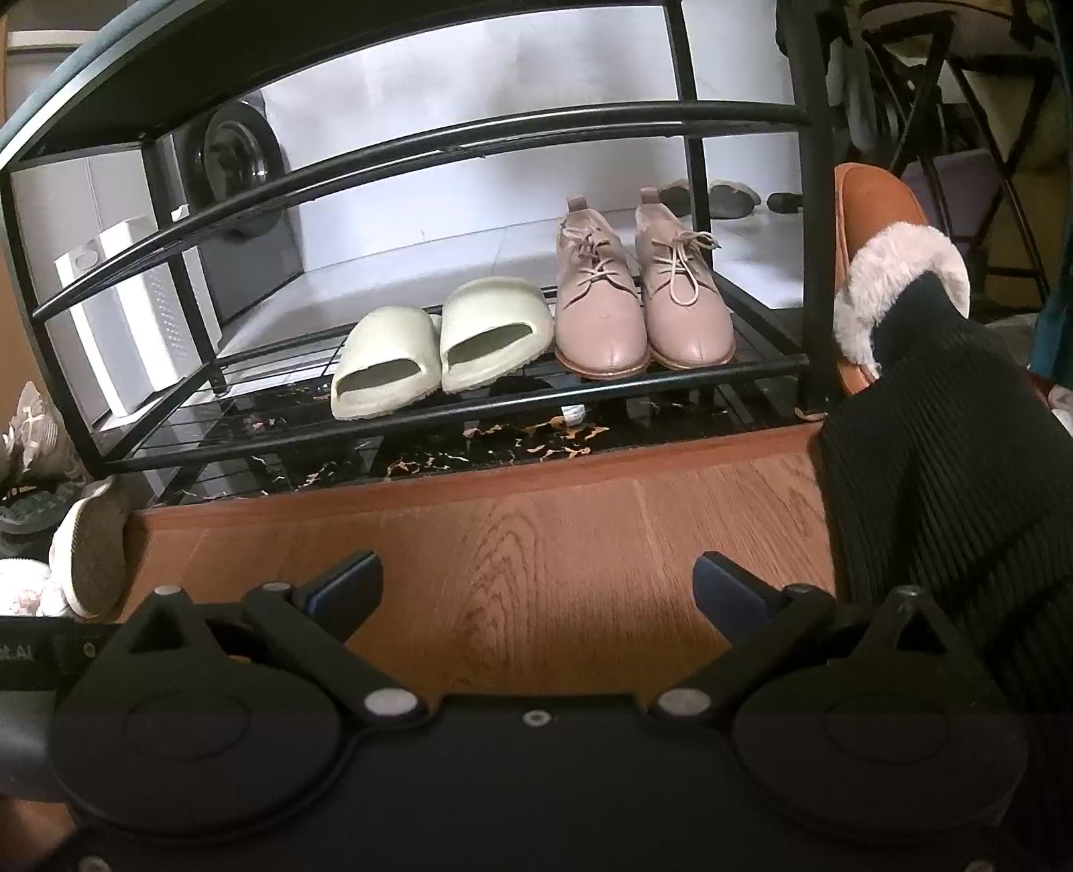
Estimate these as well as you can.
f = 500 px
### How wide is the white shoe @ (497, 319), so I know how far to open the claw, in m? No need to be exact. Format: JSON
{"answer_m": 0.10}

### Let me know the depth of the white shoe @ (497, 319). [m] No need to be exact. Format: JSON
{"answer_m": 0.42}

